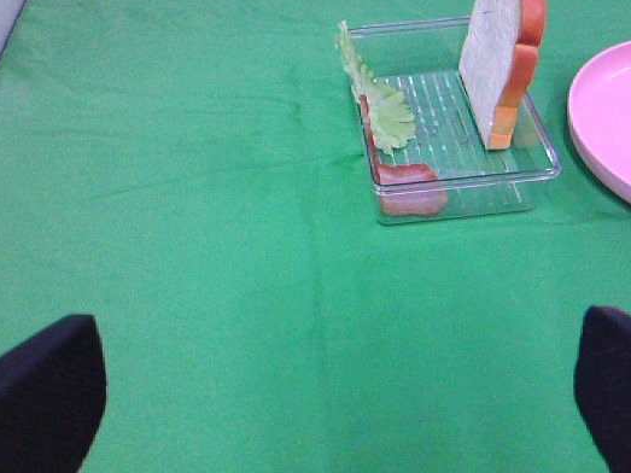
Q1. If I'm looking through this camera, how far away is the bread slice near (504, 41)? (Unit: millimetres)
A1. 420 mm.

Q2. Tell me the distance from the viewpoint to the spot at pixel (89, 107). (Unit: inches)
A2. 21.2 in.

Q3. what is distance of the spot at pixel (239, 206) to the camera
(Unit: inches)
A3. 18.1 in.

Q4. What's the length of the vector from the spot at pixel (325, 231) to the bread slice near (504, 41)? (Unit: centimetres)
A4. 19.0 cm.

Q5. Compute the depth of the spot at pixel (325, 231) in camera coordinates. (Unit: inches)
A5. 17.4 in.

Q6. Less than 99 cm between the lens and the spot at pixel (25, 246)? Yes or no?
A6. Yes.

